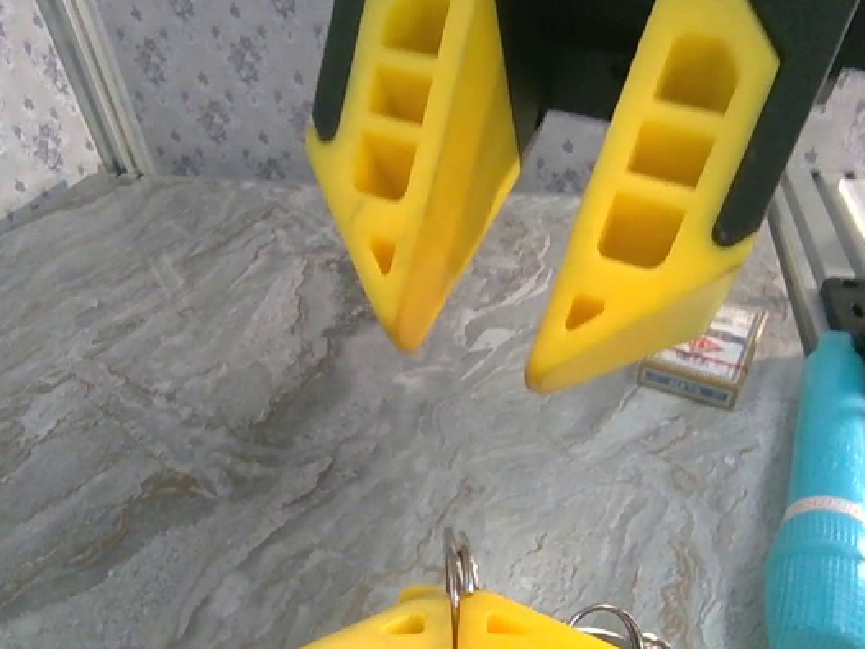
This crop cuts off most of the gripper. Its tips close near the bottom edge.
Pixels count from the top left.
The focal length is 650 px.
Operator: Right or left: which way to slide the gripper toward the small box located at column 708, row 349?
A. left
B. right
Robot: B.
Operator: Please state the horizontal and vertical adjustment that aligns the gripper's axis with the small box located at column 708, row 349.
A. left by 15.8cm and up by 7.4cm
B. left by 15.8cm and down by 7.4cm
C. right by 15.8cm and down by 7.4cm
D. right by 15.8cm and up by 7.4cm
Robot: C.
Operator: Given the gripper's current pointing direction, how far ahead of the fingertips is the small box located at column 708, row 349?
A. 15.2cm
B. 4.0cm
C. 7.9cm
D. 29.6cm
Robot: D.
